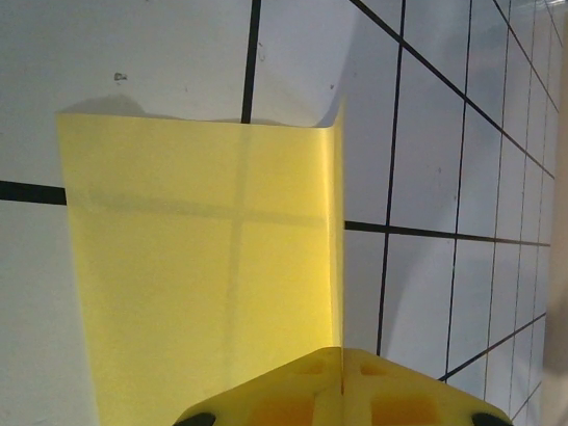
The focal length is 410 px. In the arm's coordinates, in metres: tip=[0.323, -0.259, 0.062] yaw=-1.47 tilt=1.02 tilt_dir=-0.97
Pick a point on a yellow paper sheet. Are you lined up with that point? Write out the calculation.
Yellow paper sheet: pixel (206, 222)
Spot straight below the gripper: (196, 328)
Gap right in the image: about 0.003 m
Gap up in the image: about 0.032 m
Image right, in the arm's axes = (cos(yaw), sin(yaw)) = (cos(-1.47), sin(-1.47)) = (0.101, -0.995)
Image up, in the arm's axes = (-sin(yaw), cos(yaw)) = (0.995, 0.101)
Move = gap right * image right + gap up * image up = 0.003 * (0.101, -0.995) + 0.032 * (0.995, 0.101) = (0.032, 0.000) m
Target = tip + move = (0.323, -0.259) + (0.032, 0.000) = (0.355, -0.259) m
Distance to move = sqrt(0.032^2 + 0.000^2) = 0.032 m
Lined up (within 0.02 m)? 0.032 >= 0.02, so no
